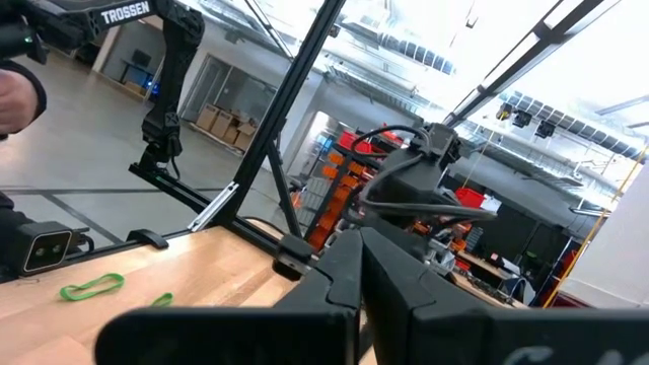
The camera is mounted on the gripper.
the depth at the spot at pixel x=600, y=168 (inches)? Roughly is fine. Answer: The camera is 155 in from the spot at pixel x=600, y=168.
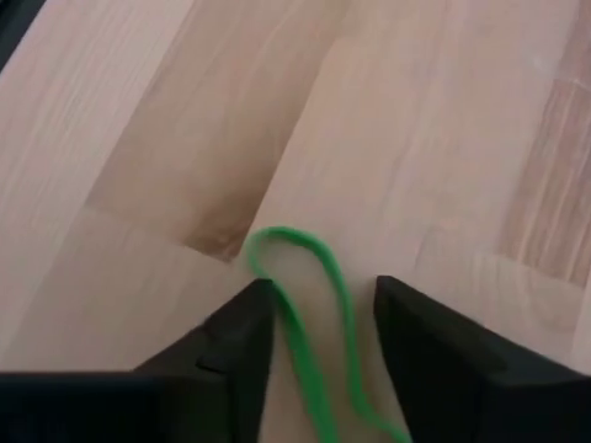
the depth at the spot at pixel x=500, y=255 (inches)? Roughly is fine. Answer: The camera is 3 in from the spot at pixel x=500, y=255.
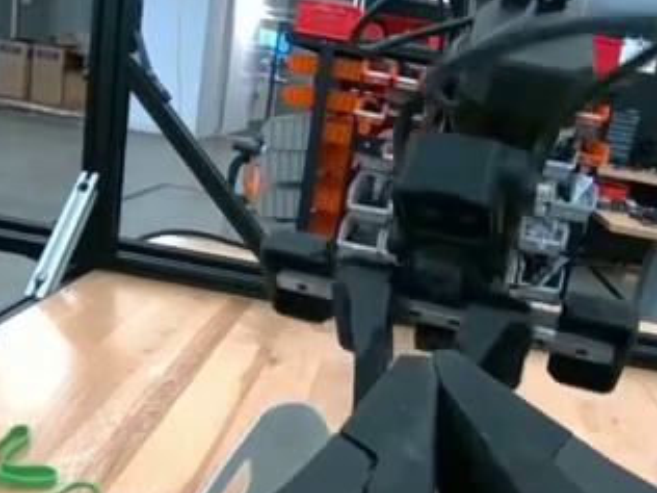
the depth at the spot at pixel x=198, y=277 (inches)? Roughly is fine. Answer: The camera is 29 in from the spot at pixel x=198, y=277.
